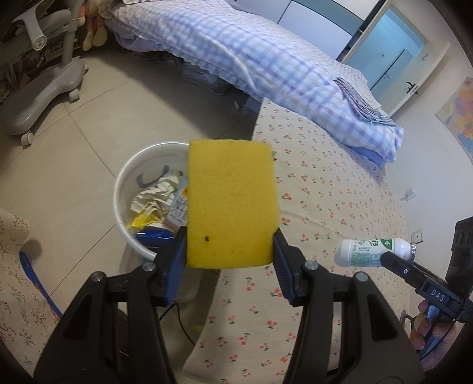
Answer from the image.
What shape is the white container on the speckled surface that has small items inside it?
The white container is round, like a bowl.
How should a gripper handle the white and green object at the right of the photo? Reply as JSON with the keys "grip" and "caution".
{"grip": "close the fingers evenly around its sides", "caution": "use gentle force so it does not get crushed or slip"}
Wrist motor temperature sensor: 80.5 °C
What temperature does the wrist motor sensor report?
80.5 °C
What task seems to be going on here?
Picking up and moving objects
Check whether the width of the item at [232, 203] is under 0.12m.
Yes.
